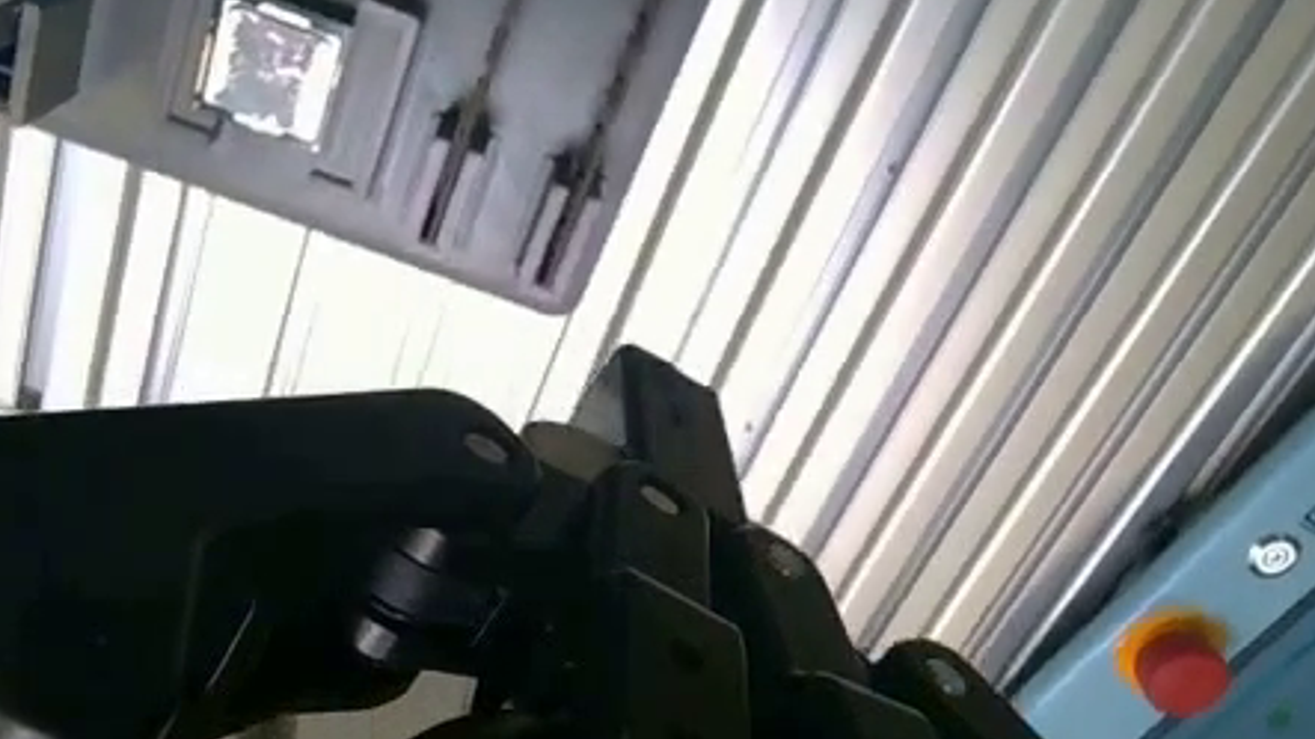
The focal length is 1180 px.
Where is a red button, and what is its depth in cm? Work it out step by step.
Position in the image: (1185, 678)
Opposite edges: (1152, 638), (1211, 708)
Size in the image = sqrt((1211 - 1152)^2 + (708 - 638)^2) = 92 px
True size: about 3.0 cm
Depth = focal length * true size / size in the image = 1180 * 3.0 / 92 = 38.5 cm
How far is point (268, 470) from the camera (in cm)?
9.4
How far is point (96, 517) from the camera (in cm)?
8.1
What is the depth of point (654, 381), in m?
0.153
